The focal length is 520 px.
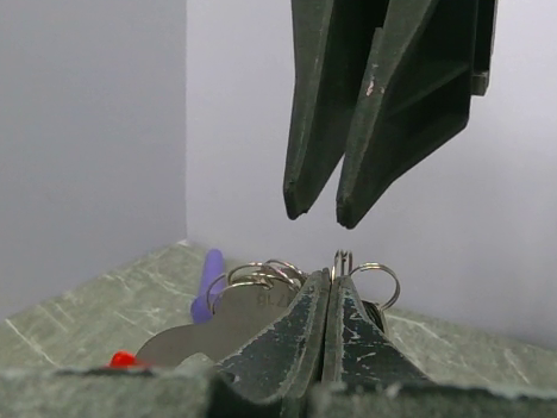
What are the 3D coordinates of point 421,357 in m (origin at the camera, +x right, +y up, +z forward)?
(0.194, -0.202, 0.671)

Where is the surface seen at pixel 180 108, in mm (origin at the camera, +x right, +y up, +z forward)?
(-167, 175, 940)

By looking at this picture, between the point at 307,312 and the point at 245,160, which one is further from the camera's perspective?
the point at 245,160

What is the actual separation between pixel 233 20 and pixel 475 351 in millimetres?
636

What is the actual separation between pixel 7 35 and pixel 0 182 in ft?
0.579

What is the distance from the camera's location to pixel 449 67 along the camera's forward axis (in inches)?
7.03

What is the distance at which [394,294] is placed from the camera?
831 millimetres

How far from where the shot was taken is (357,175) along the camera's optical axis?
0.148m

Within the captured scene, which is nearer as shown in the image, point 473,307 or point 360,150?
point 360,150

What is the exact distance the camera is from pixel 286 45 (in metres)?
0.823

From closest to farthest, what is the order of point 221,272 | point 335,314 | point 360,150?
1. point 335,314
2. point 360,150
3. point 221,272

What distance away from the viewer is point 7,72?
2.183 feet

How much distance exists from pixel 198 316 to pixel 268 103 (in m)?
0.368

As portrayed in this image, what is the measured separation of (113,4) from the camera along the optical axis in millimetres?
771

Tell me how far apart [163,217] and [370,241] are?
37.9 cm

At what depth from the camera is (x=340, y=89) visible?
17.3 cm

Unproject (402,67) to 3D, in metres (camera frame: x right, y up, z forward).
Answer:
(0.038, 0.043, 0.153)

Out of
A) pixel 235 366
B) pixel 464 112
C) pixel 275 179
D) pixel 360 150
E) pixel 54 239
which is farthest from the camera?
pixel 275 179

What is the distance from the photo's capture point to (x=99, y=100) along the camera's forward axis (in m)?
0.789

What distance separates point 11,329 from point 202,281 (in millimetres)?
247

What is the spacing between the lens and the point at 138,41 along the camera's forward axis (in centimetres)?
82.8

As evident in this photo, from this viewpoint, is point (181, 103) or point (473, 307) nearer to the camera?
point (473, 307)

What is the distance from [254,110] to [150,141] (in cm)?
17.8
